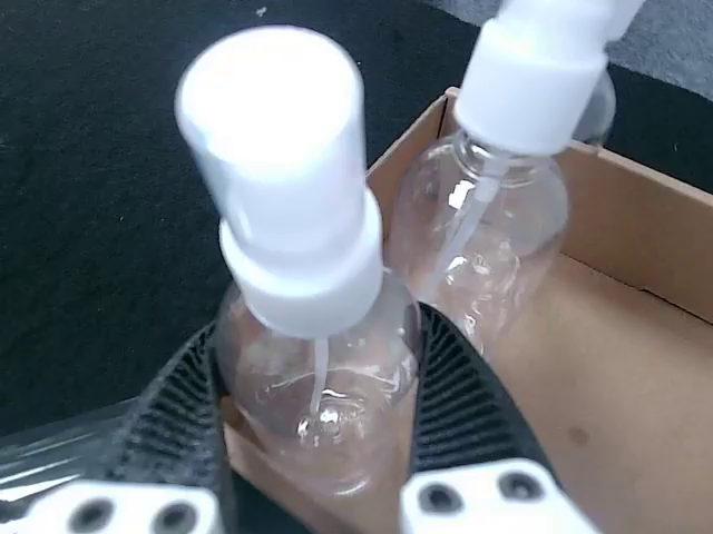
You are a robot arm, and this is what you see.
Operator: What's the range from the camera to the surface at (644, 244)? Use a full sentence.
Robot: The surface at (644, 244) has a depth from the camera of 0.189m.
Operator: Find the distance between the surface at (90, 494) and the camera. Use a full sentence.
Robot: The surface at (90, 494) appears at a camera distance of 0.073m.
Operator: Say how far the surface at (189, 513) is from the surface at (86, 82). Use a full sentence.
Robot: The surface at (86, 82) lies at a distance from the surface at (189, 513) of about 0.276m.
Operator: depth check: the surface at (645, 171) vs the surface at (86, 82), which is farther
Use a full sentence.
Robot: When the surface at (645, 171) and the surface at (86, 82) are compared by camera distance, the farther is the surface at (86, 82).
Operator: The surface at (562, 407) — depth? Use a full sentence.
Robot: The camera depth at the surface at (562, 407) is 0.181m.
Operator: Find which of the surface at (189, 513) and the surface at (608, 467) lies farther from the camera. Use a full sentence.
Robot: Measured from the camera, the farther of the surface at (189, 513) and the surface at (608, 467) is the surface at (608, 467).
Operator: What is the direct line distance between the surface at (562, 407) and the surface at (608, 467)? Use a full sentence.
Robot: From the surface at (562, 407) to the surface at (608, 467) it is 0.023m.
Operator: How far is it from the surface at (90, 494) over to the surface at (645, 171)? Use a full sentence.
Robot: As the crow flies, the surface at (90, 494) to the surface at (645, 171) is 0.182m.
